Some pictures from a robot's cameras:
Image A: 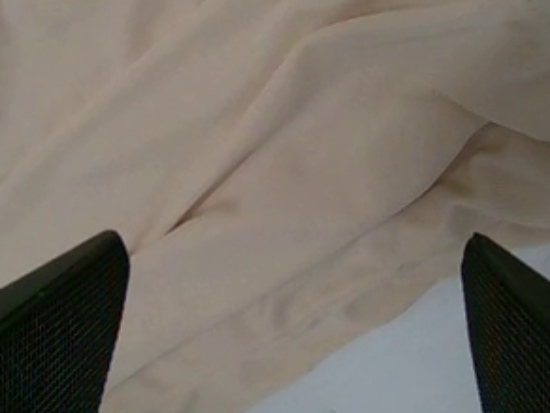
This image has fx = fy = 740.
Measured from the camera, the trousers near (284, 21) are 24 centimeters away.
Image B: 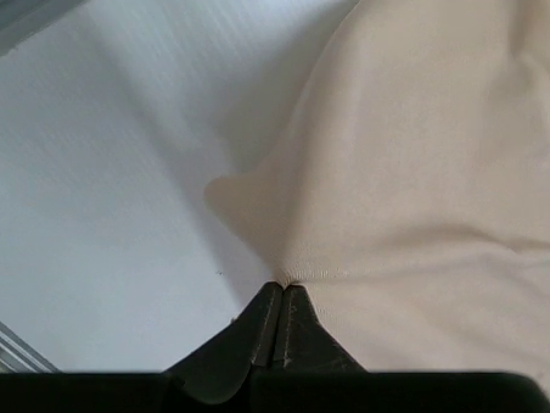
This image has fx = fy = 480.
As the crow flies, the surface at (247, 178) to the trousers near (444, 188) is 11 centimeters.
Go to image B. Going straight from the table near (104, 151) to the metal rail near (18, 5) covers 7 centimeters.
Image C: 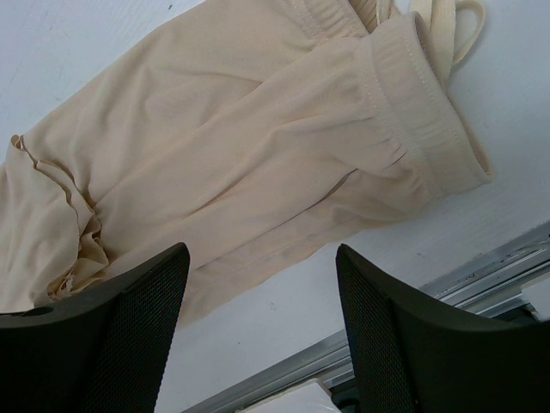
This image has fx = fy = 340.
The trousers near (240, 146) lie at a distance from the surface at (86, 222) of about 19 centimeters.
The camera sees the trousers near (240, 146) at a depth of 27 centimeters.
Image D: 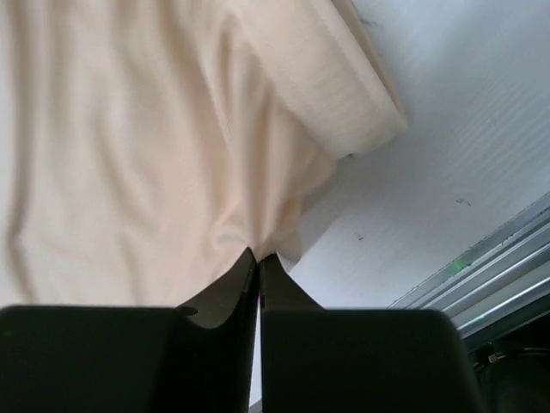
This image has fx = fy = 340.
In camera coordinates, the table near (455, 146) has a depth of 15 centimeters.
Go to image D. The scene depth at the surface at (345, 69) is 13 centimeters.
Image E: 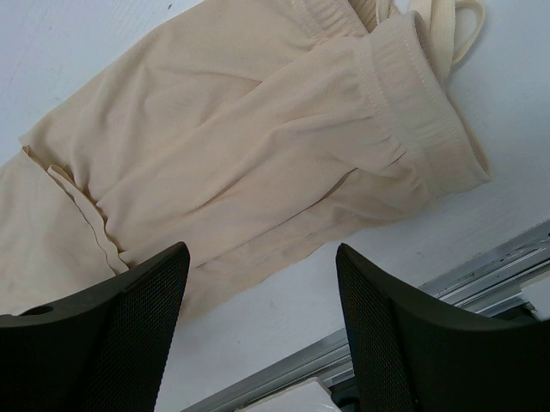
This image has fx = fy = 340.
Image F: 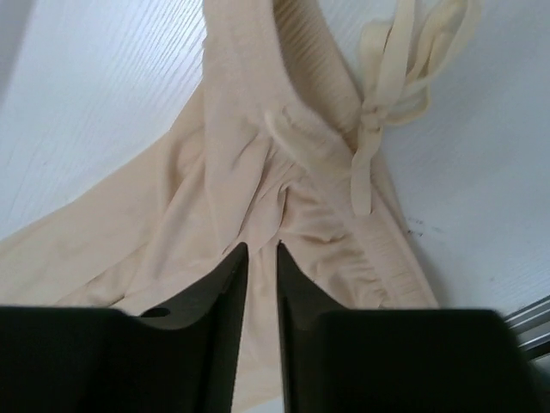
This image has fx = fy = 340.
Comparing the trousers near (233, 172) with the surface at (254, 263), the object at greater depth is the surface at (254, 263).
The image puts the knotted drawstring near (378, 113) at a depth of 21 centimeters.
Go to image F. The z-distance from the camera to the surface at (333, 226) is 25 centimeters.
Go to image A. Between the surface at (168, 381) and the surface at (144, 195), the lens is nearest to the surface at (144, 195).
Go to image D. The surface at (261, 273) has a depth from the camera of 11 centimeters.
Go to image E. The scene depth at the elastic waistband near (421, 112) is 18 centimeters.
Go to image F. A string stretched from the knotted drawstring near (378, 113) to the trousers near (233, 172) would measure 10 centimeters.
